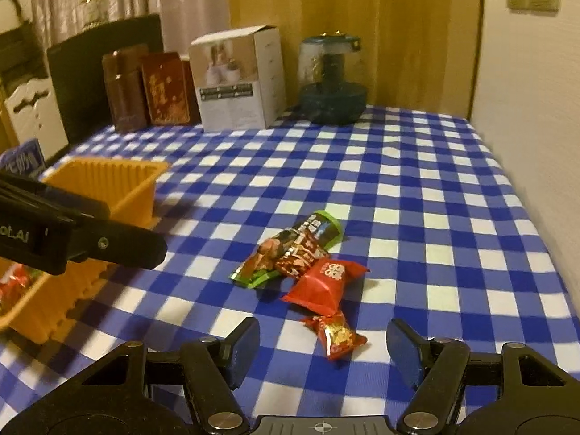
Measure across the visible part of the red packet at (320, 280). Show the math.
True size ≈ 3.3 cm
Edge pixels: (307, 271), (342, 296)
Apparent size = √((342 − 307)² + (296 − 271)²) = 43 px
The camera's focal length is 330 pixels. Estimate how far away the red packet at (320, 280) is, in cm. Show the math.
Depth = focal length × true size ÷ apparent size = 330 × 3.3 ÷ 43 = 25.3 cm
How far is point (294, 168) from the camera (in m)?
0.454
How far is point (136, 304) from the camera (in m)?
0.267
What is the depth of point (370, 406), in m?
0.196
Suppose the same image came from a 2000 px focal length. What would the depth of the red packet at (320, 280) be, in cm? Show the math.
Depth = focal length × true size ÷ apparent size = 2000 × 3.3 ÷ 43 = 153.5 cm
